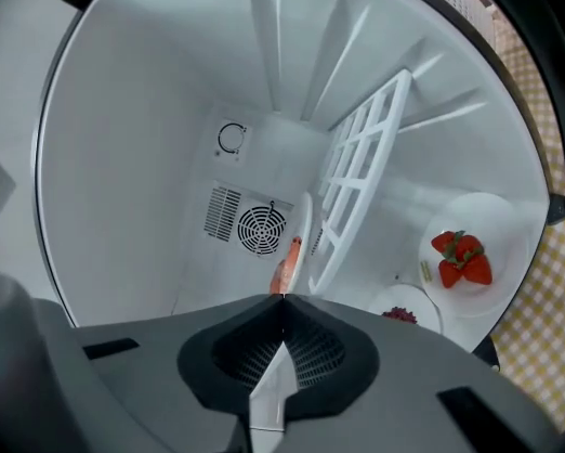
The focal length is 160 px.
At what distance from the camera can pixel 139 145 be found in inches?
4.45

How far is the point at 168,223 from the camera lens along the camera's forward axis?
0.213 m

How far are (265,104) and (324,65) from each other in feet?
0.388

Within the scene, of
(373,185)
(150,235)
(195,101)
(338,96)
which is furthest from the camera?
(150,235)

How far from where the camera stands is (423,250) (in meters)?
0.199

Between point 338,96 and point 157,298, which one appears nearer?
point 338,96

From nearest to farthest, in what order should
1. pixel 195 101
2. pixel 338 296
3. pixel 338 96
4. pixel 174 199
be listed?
pixel 338 96, pixel 195 101, pixel 174 199, pixel 338 296

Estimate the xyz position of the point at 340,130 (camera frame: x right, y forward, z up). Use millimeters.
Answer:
(64, 158, 106)

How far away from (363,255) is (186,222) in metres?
0.319

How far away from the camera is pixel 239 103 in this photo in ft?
0.618

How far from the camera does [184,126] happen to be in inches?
6.32

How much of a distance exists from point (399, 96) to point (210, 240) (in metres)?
0.299

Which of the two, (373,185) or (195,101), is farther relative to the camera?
(195,101)

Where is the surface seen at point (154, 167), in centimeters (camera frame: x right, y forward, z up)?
(-14.0, 14.5, 6.2)

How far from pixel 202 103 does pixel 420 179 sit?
1.114 feet

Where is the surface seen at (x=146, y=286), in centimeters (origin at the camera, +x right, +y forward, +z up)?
(-19.1, 18.7, -8.8)

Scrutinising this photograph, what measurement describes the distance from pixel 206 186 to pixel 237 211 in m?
0.065

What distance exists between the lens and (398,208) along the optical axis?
0.247 metres

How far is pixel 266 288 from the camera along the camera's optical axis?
0.301 metres

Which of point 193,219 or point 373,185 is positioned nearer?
point 373,185

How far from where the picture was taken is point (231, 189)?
245mm

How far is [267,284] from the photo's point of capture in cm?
29.8

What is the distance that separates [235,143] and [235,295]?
0.276m
